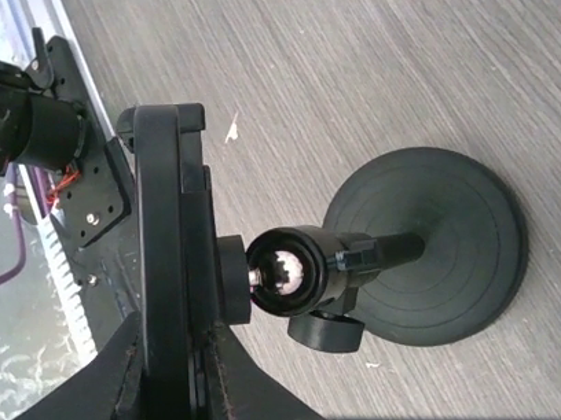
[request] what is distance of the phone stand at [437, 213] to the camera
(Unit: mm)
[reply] Somewhere near 354 mm.
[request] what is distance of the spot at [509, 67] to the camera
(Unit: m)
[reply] About 0.351 m from the camera.
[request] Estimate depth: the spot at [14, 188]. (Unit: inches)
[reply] The spot at [14, 188] sits about 22.4 in away.
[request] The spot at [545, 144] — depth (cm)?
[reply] Somewhere near 33.8 cm.
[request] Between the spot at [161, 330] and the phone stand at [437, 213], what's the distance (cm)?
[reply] My estimate is 27.8 cm.
